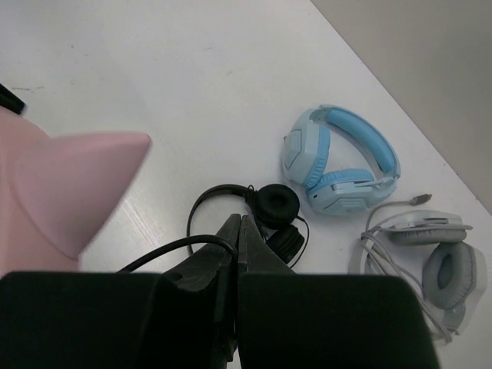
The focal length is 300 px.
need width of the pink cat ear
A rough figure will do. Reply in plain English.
From the image, the width of the pink cat ear is estimated at 3 cm.
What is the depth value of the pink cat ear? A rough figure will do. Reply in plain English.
Seen from the camera, the pink cat ear lies at a depth of 10 cm.
